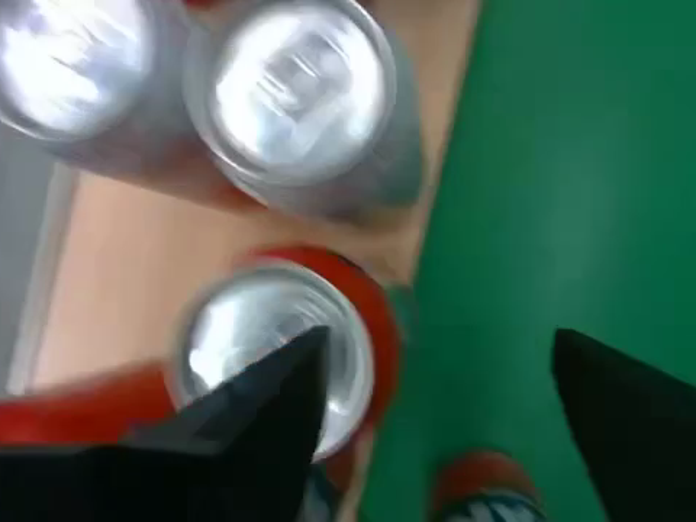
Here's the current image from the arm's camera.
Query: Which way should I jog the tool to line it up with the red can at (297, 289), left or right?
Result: left
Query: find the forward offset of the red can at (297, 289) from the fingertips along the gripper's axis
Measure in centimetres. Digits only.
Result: 1.5
